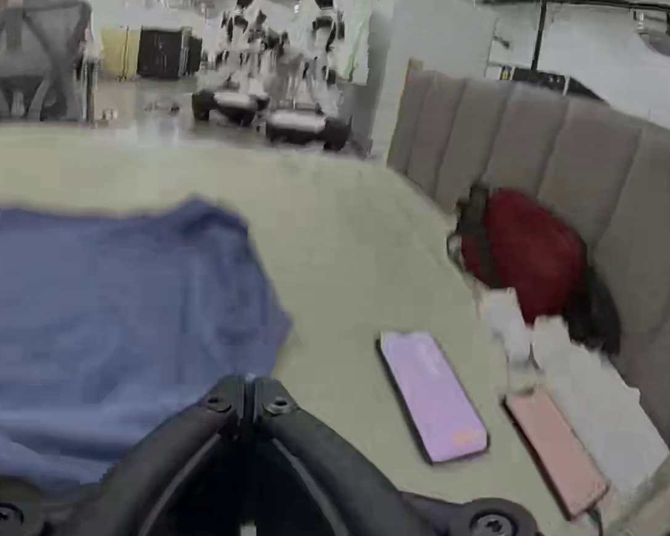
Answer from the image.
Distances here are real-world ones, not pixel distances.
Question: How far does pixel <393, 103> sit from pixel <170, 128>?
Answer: Roughly 81.1 inches.

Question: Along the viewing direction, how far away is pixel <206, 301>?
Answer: Roughly 13.6 inches.

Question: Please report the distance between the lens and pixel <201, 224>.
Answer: Roughly 17.7 inches.

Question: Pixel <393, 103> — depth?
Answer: Roughly 112.1 inches.

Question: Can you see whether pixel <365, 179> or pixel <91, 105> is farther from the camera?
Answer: Pixel <91, 105>.

